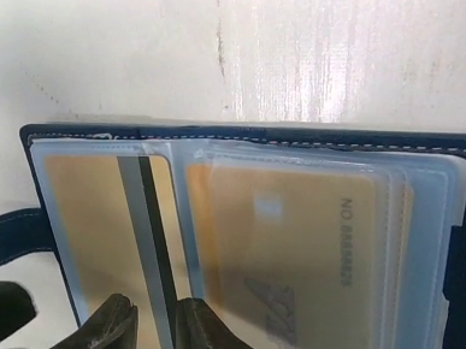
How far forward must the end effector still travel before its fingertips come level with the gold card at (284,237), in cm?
0.5
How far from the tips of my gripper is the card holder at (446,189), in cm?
8.5
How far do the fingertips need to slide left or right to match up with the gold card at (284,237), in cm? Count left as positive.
-3.6
